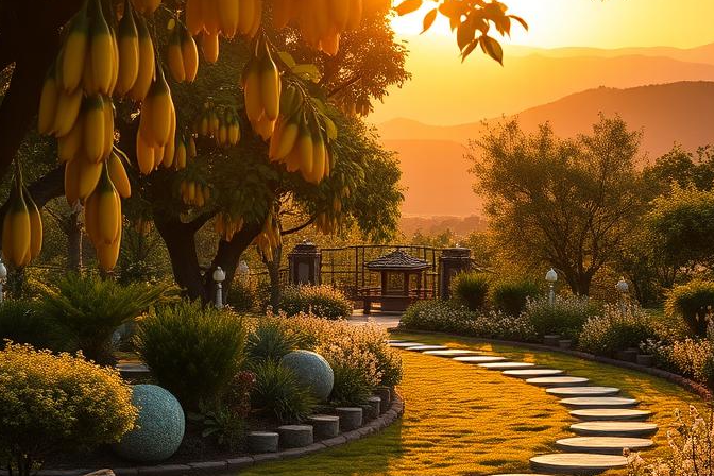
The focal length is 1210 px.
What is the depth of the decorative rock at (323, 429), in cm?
1171.9
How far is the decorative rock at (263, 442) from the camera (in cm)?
1091.4
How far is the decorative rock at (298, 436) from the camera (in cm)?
1125.0
